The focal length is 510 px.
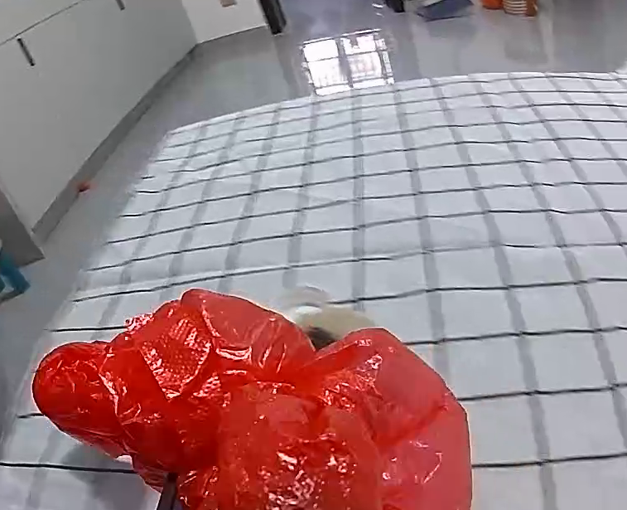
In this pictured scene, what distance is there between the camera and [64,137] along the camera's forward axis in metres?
1.637

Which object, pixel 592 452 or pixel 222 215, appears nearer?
pixel 592 452

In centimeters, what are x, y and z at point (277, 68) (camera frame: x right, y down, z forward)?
(-14.9, -91.2, 235.5)

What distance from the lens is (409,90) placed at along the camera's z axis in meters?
0.569

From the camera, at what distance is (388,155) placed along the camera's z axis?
0.454m

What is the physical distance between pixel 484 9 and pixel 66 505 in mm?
3103

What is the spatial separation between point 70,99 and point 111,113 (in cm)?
28.2

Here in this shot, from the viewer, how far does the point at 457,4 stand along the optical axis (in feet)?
8.213

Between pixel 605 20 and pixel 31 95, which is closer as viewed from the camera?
pixel 31 95

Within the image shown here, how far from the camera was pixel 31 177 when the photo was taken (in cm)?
144.1

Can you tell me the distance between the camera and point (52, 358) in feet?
0.427

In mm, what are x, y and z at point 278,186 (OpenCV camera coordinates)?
(-30, -62, 453)

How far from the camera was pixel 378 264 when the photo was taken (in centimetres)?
33.7

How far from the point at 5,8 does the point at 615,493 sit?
6.147 feet

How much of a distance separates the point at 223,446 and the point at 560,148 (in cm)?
42.5

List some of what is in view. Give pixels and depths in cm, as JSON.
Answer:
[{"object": "crumpled red plastic bag", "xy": [285, 506], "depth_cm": 7.7}]

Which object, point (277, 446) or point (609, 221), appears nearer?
point (277, 446)

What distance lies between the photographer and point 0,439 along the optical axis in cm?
28.0
